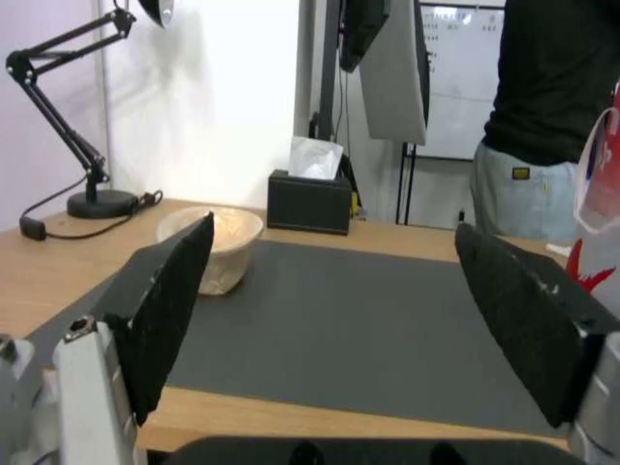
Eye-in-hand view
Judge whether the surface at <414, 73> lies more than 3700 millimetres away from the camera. No.
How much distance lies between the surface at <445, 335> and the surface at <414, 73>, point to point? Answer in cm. 147.4 centimetres.
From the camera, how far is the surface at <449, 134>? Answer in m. 2.578 metres.
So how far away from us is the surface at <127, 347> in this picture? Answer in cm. 8.1 centimetres.
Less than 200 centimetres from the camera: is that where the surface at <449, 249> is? Yes.
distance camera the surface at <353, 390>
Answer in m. 0.328 metres.
